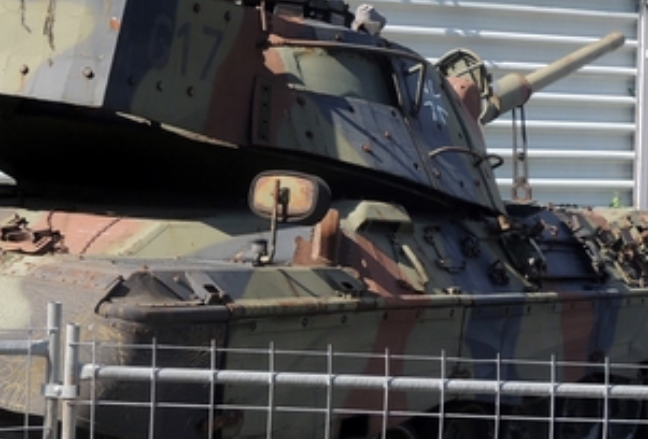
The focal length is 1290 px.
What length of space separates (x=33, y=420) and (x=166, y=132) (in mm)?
2144

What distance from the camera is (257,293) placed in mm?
5730

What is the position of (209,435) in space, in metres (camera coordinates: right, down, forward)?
(-0.43, 0.83, 4.88)

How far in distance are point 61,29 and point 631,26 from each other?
9.37m

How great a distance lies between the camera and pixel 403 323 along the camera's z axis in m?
6.68

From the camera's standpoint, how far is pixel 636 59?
14.7m

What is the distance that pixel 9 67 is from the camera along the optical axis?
265 inches

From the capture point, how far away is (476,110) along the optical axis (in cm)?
940

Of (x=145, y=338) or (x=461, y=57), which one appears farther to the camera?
(x=461, y=57)

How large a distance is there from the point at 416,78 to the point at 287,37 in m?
1.00

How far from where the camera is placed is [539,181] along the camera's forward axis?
558 inches

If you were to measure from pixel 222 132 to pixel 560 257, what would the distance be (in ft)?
9.83

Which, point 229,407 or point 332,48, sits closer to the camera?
point 229,407

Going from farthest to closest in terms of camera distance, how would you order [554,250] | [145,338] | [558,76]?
1. [558,76]
2. [554,250]
3. [145,338]

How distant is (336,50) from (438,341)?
184cm

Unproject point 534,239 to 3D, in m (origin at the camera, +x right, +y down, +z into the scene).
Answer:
(1.39, 0.14, 8.68)

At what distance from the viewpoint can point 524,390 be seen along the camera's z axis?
4190 millimetres

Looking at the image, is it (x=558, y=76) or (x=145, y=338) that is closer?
(x=145, y=338)

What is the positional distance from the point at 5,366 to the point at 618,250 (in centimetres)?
584

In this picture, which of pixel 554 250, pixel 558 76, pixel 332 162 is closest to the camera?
pixel 332 162

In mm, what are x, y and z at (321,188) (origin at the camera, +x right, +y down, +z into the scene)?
(-12, -145, 6020)

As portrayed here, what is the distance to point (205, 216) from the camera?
682cm

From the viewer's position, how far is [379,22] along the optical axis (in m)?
8.44
